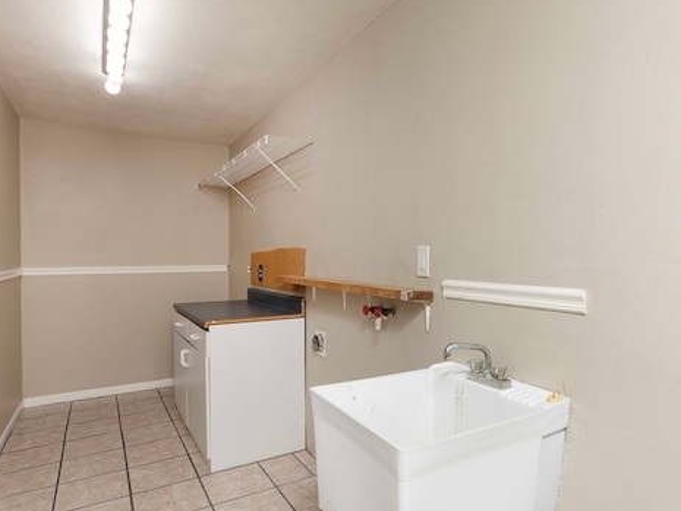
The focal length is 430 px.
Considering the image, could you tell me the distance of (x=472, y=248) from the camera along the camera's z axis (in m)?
1.49

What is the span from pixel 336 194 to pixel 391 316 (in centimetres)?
79

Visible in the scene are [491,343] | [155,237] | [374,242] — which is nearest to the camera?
[491,343]

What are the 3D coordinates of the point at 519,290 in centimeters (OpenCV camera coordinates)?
(56, 11, 130)

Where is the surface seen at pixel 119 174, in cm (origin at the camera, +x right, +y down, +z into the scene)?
(-191, -70, 386)

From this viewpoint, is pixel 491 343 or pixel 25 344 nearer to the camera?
pixel 491 343

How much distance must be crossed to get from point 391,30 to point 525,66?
32.4 inches

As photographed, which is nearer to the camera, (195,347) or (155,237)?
(195,347)

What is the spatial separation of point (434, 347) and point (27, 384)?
11.4 feet

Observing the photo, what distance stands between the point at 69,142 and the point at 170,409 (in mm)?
2321

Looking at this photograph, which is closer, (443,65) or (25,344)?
(443,65)

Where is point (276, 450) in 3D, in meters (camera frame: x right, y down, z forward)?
(-0.38, 1.18, 2.61)

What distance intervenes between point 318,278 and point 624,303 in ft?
5.48

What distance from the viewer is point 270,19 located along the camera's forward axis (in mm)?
2038

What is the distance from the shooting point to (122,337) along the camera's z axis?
3878mm

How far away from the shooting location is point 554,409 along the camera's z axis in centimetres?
112

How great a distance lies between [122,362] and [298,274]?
2.12 m

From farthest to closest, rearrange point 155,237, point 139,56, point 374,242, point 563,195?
1. point 155,237
2. point 139,56
3. point 374,242
4. point 563,195

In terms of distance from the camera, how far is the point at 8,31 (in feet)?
7.12

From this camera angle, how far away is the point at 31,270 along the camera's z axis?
358 centimetres

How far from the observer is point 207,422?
7.98ft

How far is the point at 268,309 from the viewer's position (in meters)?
2.99

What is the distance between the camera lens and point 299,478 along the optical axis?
236cm
